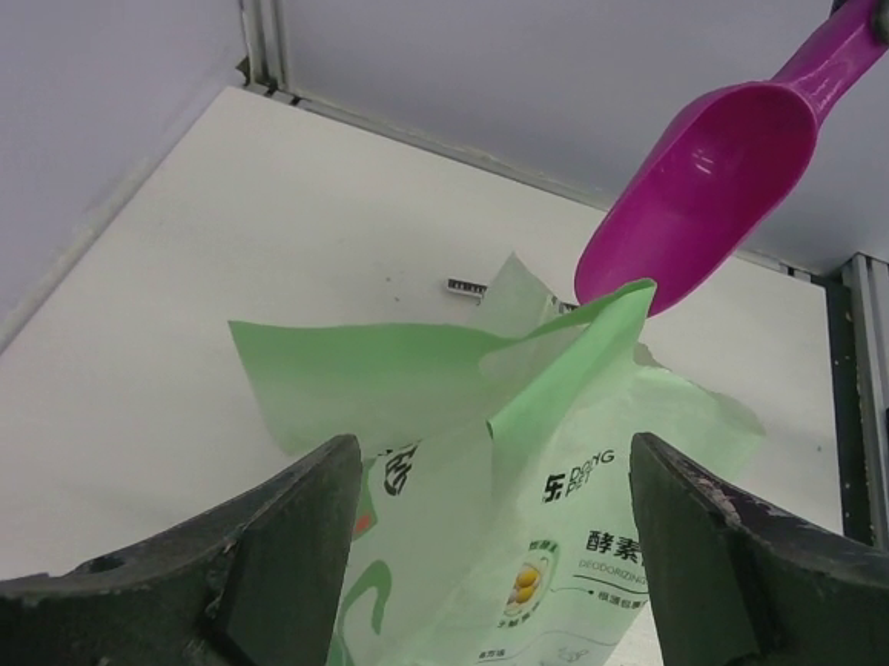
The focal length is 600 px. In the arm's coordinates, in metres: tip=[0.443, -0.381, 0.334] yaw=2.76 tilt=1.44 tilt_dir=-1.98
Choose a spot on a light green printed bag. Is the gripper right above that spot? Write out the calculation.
Light green printed bag: at (493, 591)
Going straight down, the gripper lands at: (481, 468)
Error right in the image ≈ 0.017 m
Error up in the image ≈ -0.016 m
Image right, in the arm's axes = (cos(yaw), sin(yaw)) = (cos(2.76), sin(2.76)) = (-0.928, 0.372)
Image up, in the arm's axes = (-sin(yaw), cos(yaw)) = (-0.372, -0.928)
Move = error right * image right + error up * image up = 0.017 * (-0.928, 0.372) + (-0.016) * (-0.372, -0.928) = (-0.010, 0.021) m
Target = tip + move = (0.443, -0.381) + (-0.010, 0.021) = (0.433, -0.360) m
Distance to move = sqrt((-0.010)^2 + 0.021^2) = 0.023 m
Lined up (within 0.02 m)? 0.023 >= 0.02, so no
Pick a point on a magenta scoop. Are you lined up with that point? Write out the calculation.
Magenta scoop: at (734, 152)
Going straight down, the gripper lands at: (481, 468)
Error right in the image ≈ 0.106 m
Error up in the image ≈ 0.148 m
Image right, in the arm's axes = (cos(yaw), sin(yaw)) = (cos(2.76), sin(2.76)) = (-0.928, 0.372)
Image up, in the arm's axes = (-sin(yaw), cos(yaw)) = (-0.372, -0.928)
Move = error right * image right + error up * image up = 0.106 * (-0.928, 0.372) + 0.148 * (-0.372, -0.928) = (-0.153, -0.098) m
Target = tip + move = (0.443, -0.381) + (-0.153, -0.098) = (0.290, -0.479) m
Distance to move = sqrt((-0.153)^2 + (-0.098)^2) = 0.182 m
Lined up (within 0.02 m)? 0.182 >= 0.02, so no
